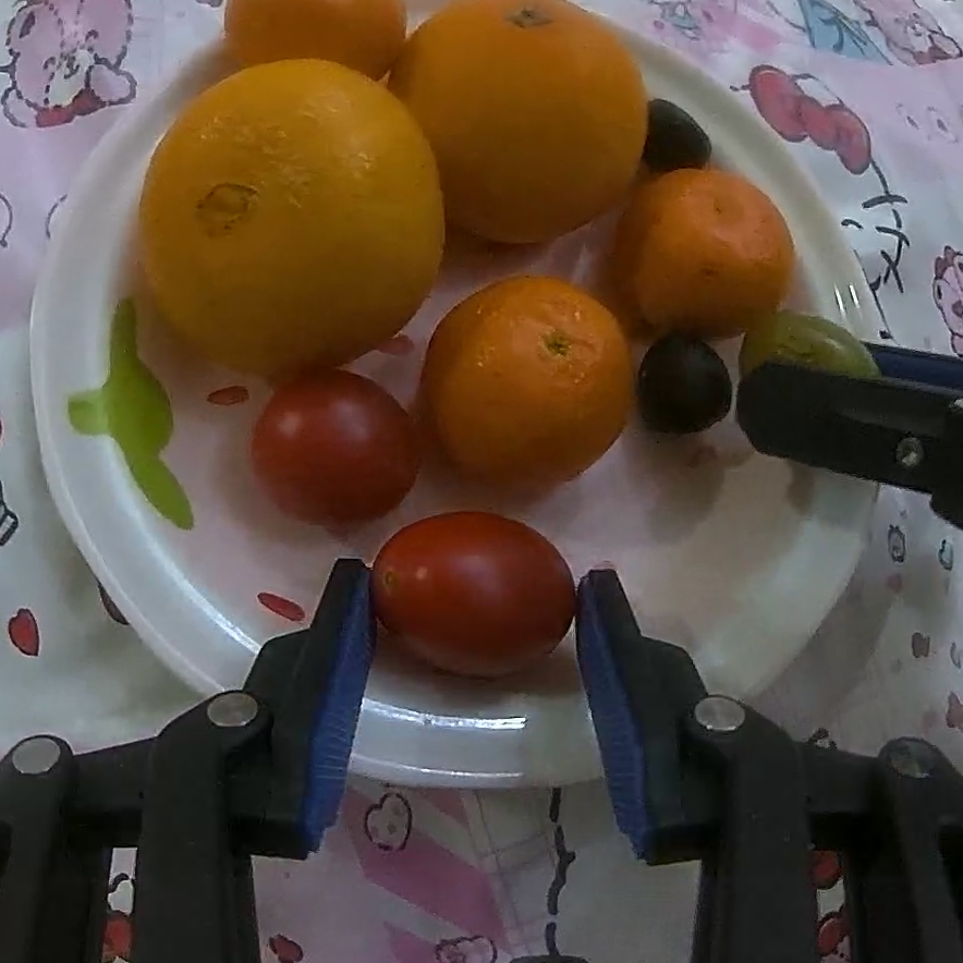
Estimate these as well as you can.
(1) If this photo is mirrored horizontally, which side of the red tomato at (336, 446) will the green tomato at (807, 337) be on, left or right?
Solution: left
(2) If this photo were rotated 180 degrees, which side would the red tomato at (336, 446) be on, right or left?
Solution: right
